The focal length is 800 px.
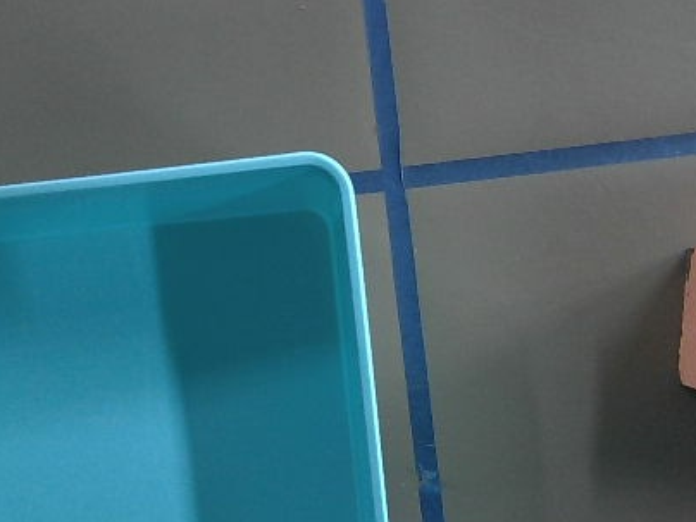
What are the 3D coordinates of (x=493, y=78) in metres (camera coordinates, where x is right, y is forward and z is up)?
(0.065, 0.360, 0.081)

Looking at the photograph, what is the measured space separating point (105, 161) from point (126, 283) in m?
0.055

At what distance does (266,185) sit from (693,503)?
0.242 m

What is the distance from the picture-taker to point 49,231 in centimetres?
35.3

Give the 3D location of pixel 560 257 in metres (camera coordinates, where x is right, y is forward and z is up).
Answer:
(0.095, 0.359, 0.001)

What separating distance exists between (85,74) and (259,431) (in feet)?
0.581

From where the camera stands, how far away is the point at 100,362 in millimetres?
359

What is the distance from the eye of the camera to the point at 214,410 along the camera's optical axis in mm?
358

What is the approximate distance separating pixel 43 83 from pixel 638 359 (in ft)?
0.962

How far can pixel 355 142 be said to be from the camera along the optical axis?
1.181 feet

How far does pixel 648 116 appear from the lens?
0.359m

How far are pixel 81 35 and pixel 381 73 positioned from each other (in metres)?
0.134

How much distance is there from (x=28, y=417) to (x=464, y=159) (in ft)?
0.746

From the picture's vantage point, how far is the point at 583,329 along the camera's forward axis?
359 mm

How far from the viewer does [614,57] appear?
36.0cm

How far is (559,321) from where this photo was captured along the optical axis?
359 mm

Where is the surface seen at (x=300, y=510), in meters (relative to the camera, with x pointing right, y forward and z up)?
(-0.021, 0.358, -0.113)

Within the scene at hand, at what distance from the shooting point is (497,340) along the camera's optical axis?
360mm
